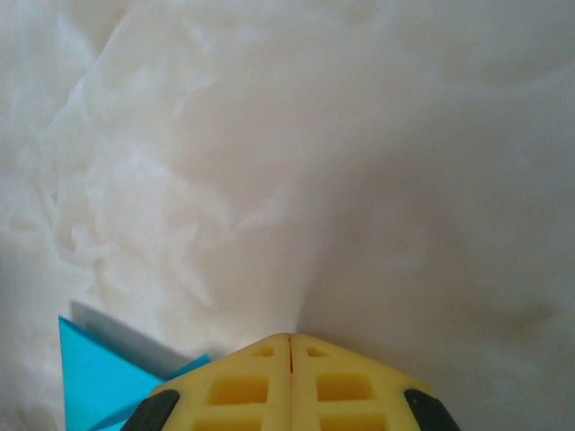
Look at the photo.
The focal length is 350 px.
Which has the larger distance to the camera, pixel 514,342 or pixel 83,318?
Pixel 83,318.

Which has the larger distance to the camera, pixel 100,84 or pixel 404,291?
Pixel 100,84.

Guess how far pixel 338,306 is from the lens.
3.5 inches.

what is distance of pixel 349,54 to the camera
3.1 inches.

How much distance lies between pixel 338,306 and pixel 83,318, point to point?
4.5 inches.

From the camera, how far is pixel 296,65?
3.3 inches.

